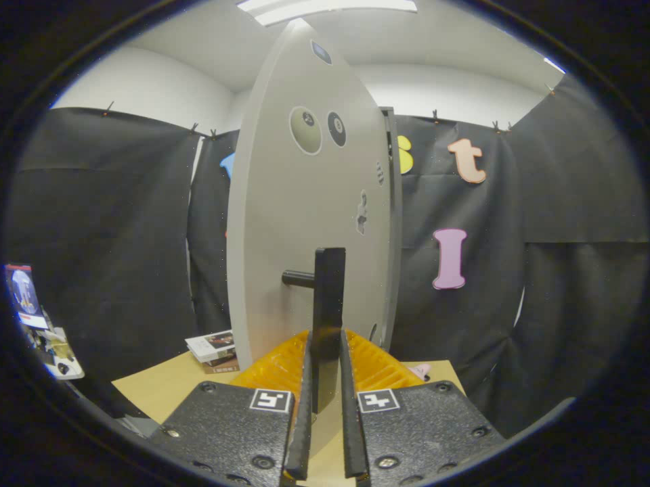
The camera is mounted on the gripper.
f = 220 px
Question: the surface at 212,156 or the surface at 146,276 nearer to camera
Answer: the surface at 146,276

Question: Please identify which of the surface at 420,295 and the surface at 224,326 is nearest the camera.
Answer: the surface at 420,295

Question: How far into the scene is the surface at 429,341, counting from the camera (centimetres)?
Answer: 90.6 centimeters

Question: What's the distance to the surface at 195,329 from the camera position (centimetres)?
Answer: 105.9 centimeters

